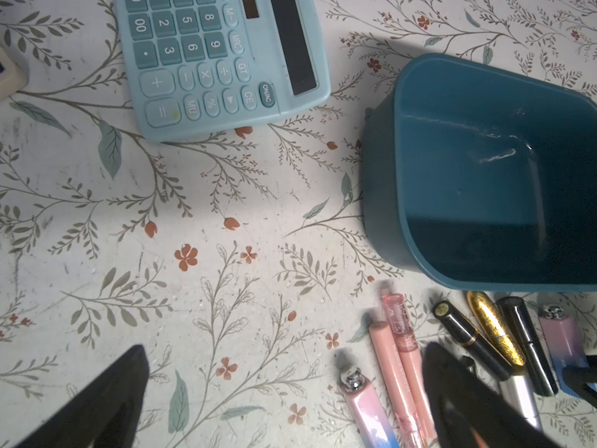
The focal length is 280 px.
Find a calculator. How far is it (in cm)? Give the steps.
Position in the image: (226, 58)
Endpoints: (126, 66), (320, 29)
Apparent span = sqrt((320 - 126)^2 + (66 - 29)^2) = 197 px
Actual span ≈ 14.6 cm
Distance = focal length * actual span / apparent span = 280 * 14.6 / 197 = 20.8 cm
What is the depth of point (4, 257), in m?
0.174
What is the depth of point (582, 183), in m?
0.269
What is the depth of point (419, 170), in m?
0.266
